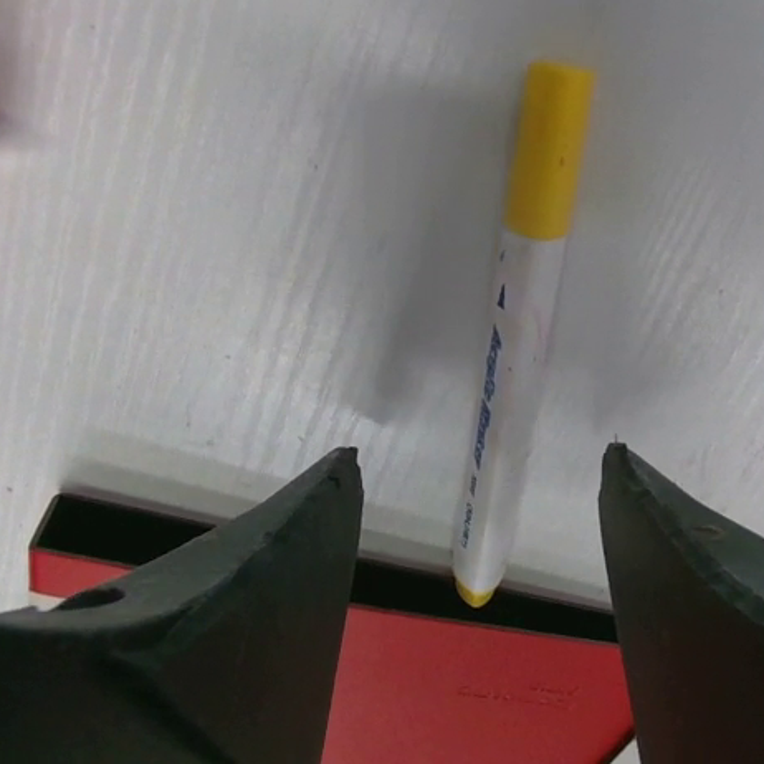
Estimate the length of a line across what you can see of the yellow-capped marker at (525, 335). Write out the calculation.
Actual size ≈ 1.3 cm
Edge pixels: (490, 330), (550, 340)
Size in the image = √((550 - 490)² + (340 - 330)²) = 61 px
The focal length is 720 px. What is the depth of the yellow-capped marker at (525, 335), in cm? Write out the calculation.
Depth = focal length × actual size / size in the image = 720 × 1.3 / 61 = 15.3 cm
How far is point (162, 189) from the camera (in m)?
0.141
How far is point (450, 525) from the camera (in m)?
0.176
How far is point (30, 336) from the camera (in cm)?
15.6
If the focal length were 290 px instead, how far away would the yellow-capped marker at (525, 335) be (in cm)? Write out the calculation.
Depth = focal length × actual size / size in the image = 290 × 1.3 / 61 = 6.2 cm
